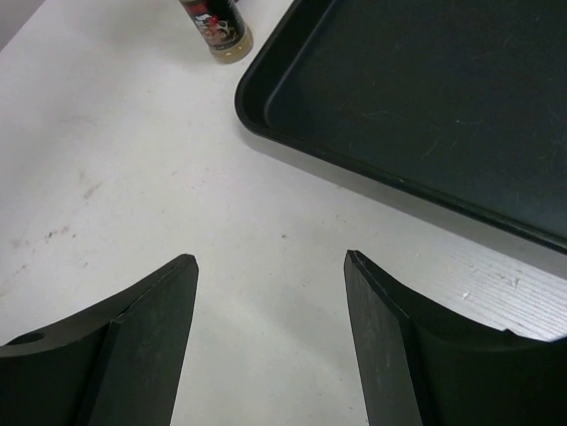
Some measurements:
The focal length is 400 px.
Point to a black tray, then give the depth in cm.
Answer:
(443, 76), 27.0 cm
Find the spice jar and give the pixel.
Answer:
(212, 15)
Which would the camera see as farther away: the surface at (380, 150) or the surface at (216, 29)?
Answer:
the surface at (216, 29)
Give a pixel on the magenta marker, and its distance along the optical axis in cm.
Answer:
magenta marker not visible
